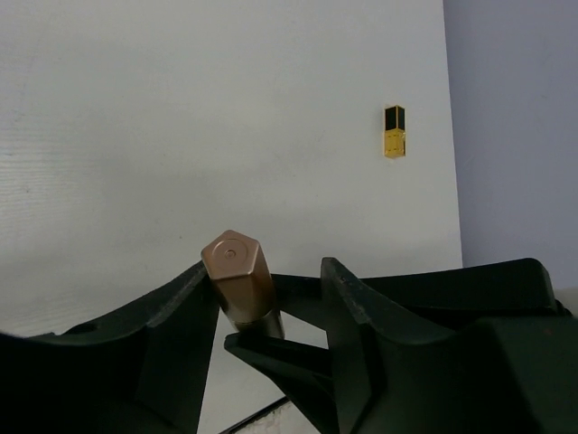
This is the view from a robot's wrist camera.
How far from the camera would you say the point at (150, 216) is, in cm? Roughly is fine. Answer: 30
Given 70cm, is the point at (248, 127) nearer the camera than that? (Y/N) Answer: Y.
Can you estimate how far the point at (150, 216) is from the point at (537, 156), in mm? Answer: 685
